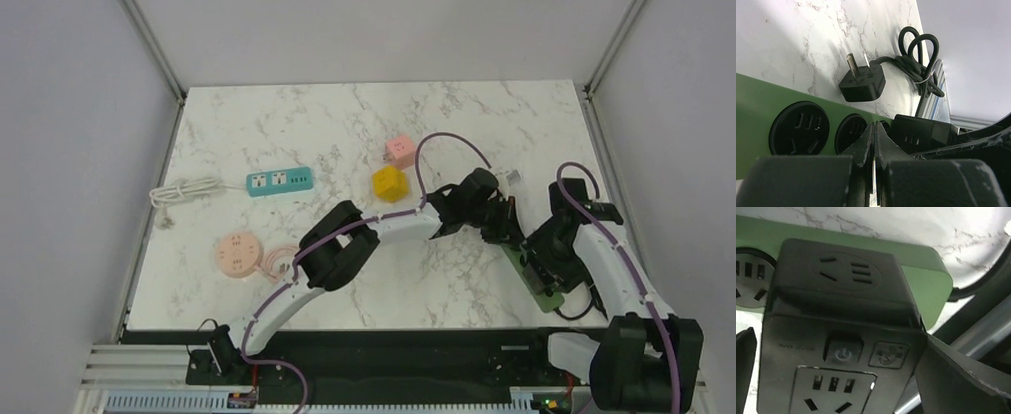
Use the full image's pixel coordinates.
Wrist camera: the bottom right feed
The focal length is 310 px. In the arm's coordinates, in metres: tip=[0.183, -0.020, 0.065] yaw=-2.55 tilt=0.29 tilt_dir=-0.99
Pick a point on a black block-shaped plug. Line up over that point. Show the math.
Black block-shaped plug: pixel (836, 332)
Where the gripper would land: (832, 336)
Offset right in the picture ≈ 0.001 m
Offset up in the picture ≈ 0.029 m
Picture right, in the arm's axes = (cos(yaw), sin(yaw)) = (cos(-2.55), sin(-2.55)) = (-0.830, -0.558)
Picture up, in the arm's axes = (-sin(yaw), cos(yaw)) = (0.558, -0.830)
Move = offset right × picture right + offset up × picture up = 0.001 × (-0.830, -0.558) + 0.029 × (0.558, -0.830) = (0.015, -0.025) m
Target = tip + move = (0.183, -0.020) + (0.015, -0.025) = (0.198, -0.045) m
Distance to move = √(0.015² + (-0.025)²) = 0.029 m
Lined up before the move (within 0.02 m)? 0.029 ≥ 0.02, so no
